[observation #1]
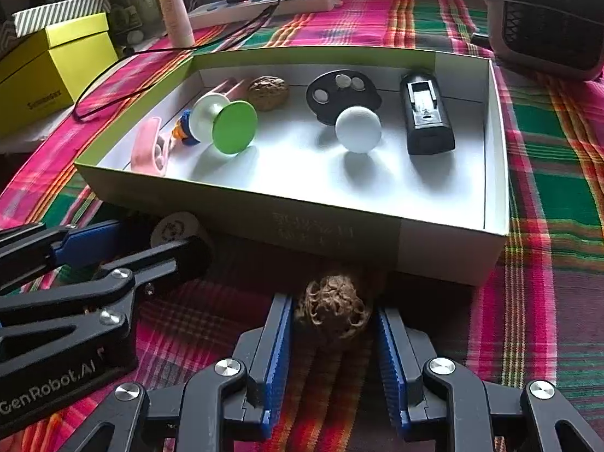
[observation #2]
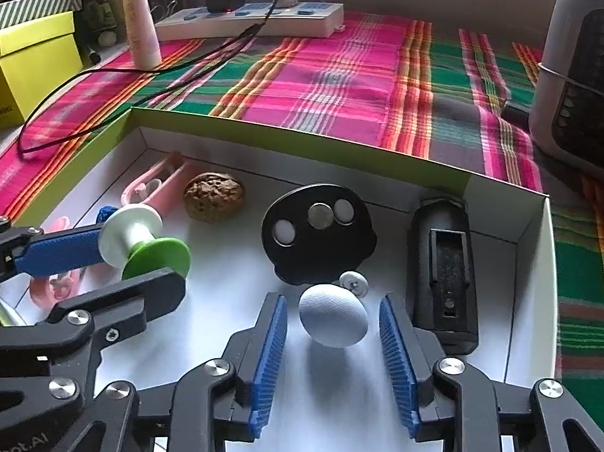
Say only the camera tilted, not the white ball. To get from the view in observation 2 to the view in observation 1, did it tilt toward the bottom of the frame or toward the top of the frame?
toward the bottom of the frame

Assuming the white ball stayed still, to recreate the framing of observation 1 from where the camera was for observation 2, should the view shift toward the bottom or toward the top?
toward the bottom

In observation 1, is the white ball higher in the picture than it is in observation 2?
yes

